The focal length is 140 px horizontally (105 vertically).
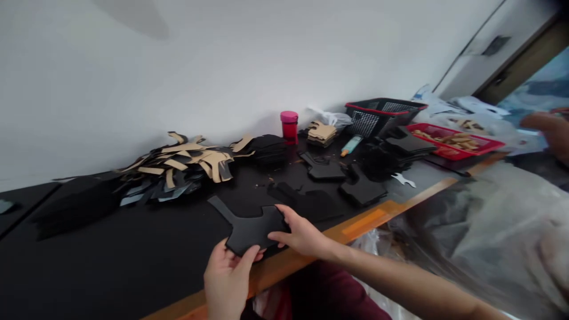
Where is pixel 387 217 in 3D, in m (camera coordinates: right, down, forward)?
(0.257, 0.196, 0.352)

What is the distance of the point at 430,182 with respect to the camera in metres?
0.46

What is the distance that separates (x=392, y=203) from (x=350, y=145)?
0.34 meters

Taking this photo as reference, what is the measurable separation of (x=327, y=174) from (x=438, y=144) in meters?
0.52

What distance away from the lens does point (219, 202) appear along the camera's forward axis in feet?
0.93

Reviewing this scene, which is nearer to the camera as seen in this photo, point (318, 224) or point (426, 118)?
point (318, 224)

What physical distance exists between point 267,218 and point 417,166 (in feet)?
2.01

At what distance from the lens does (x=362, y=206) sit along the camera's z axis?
0.37 metres

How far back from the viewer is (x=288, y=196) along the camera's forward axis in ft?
1.25

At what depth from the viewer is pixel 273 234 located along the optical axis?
0.850ft

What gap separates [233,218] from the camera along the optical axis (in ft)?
0.87

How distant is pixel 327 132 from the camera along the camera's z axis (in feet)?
2.04

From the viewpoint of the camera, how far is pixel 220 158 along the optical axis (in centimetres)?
47.1

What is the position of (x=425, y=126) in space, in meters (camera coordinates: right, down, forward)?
(0.730, -0.229, 0.725)

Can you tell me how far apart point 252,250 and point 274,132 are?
1.968 ft

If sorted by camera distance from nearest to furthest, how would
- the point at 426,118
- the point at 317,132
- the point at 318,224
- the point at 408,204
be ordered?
1. the point at 318,224
2. the point at 408,204
3. the point at 317,132
4. the point at 426,118

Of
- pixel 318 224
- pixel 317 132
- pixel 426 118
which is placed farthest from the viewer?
pixel 426 118

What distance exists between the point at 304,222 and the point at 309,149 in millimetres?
481

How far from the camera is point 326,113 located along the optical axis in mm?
689

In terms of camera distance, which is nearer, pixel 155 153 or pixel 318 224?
pixel 318 224

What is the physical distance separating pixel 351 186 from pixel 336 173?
0.07 m

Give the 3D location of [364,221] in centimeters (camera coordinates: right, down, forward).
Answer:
(19.1, 20.4, 33.7)
